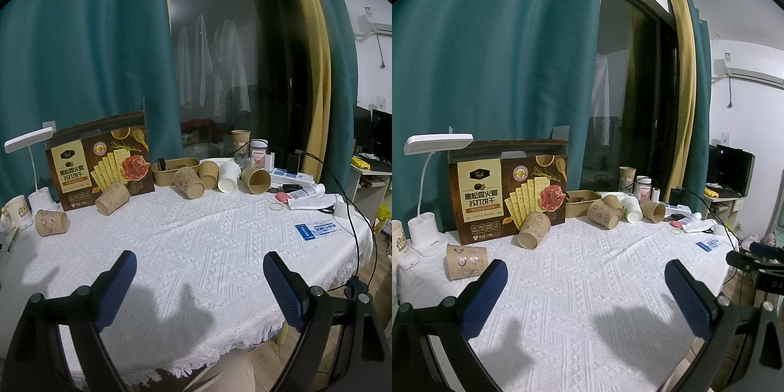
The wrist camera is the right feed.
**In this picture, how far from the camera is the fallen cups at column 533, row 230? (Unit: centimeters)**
43.3 centimeters

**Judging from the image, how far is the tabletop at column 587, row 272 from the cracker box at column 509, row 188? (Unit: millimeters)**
285 millimeters

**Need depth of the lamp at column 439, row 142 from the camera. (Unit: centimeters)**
25.1 centimeters

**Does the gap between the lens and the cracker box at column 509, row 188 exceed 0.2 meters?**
yes

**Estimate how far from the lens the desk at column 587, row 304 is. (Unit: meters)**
0.296 meters

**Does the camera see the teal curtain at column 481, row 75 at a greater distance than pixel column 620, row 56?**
no

